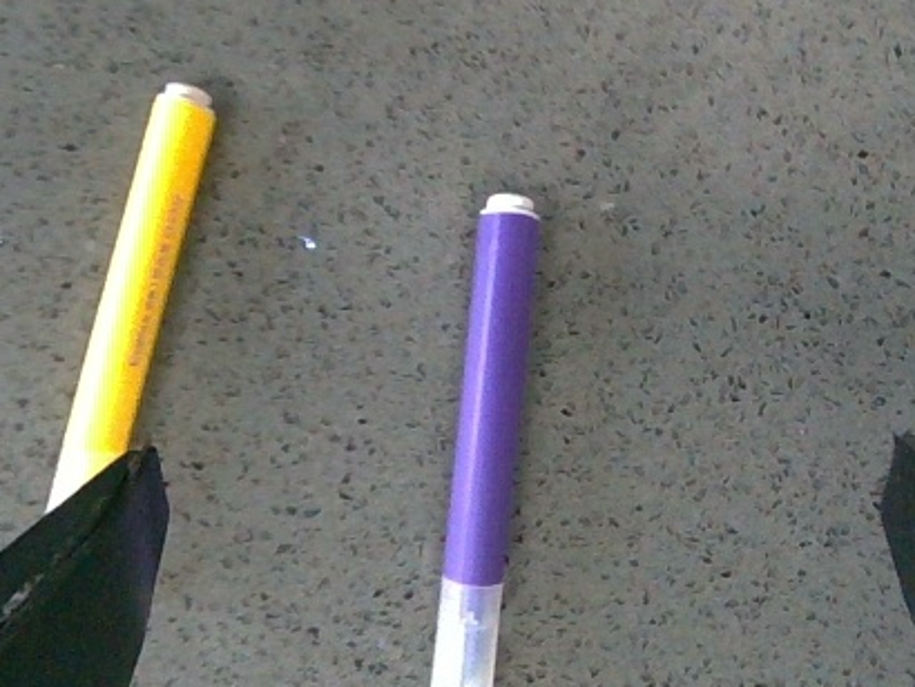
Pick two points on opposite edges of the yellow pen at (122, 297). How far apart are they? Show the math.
Physical span ≈ 1.7 cm
Edge pixels: (100, 292), (165, 309)
Span in pixels = √((165 − 100)² + (309 − 292)²) = 67 px
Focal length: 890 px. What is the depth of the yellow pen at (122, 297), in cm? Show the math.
Distance from the camera = focal length × physical span / span in pixels = 890 × 1.7 / 67 = 22.6 cm
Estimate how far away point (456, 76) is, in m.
0.24
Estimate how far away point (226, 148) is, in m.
0.24
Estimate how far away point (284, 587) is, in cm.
22.7
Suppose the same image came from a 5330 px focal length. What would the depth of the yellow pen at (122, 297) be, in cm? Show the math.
Distance from the camera = focal length × physical span / span in pixels = 5330 × 1.7 / 67 = 135.2 cm
